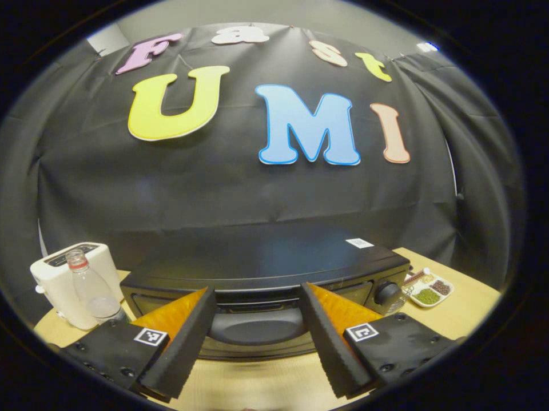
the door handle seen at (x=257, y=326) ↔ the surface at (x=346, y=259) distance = 134 mm
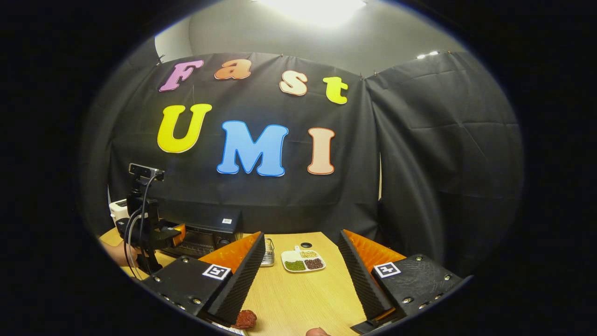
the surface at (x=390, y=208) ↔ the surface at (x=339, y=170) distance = 414 mm
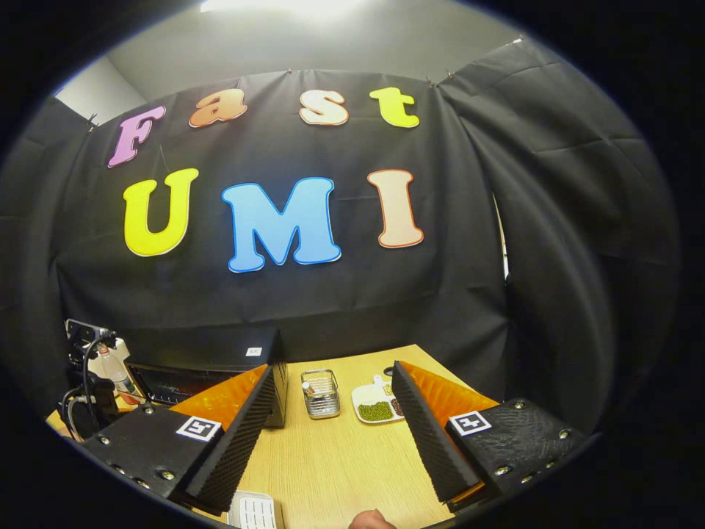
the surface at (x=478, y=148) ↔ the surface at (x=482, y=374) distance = 989 mm
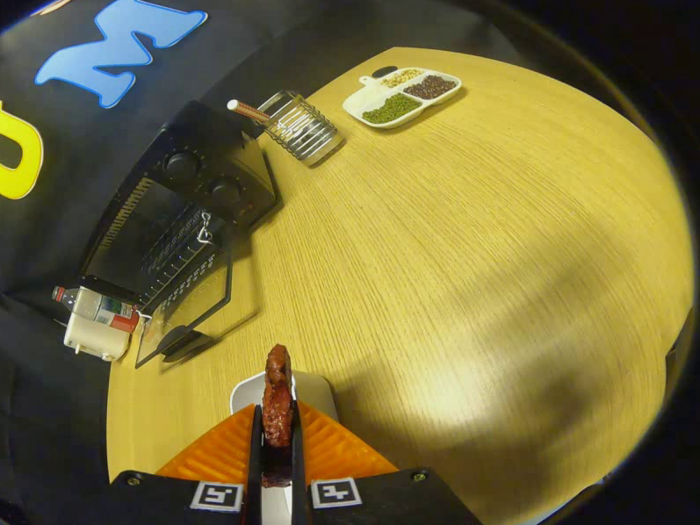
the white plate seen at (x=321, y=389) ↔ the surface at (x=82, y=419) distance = 1263 mm
